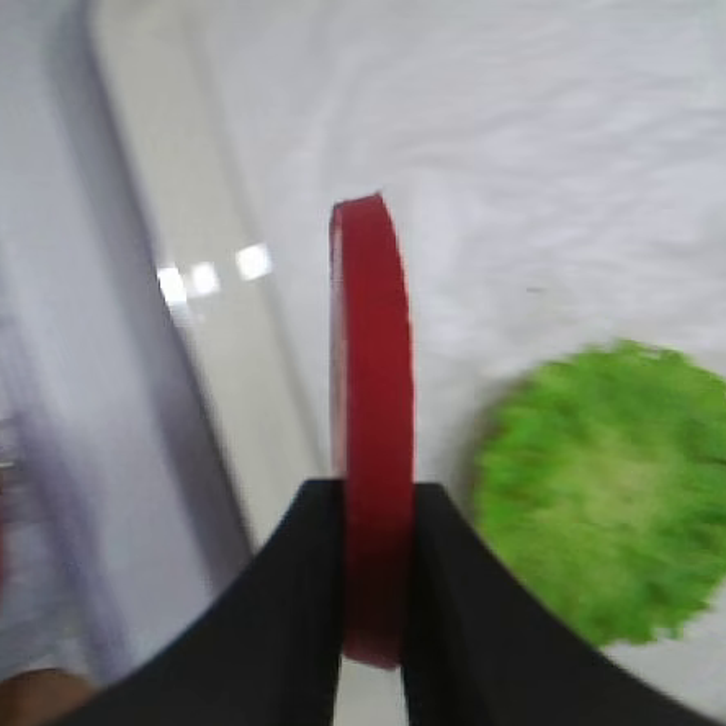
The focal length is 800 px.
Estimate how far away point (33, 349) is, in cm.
28.6
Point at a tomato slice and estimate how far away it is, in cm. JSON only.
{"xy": [373, 476], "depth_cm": 10.1}
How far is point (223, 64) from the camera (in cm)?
28.7
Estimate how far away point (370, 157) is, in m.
0.296
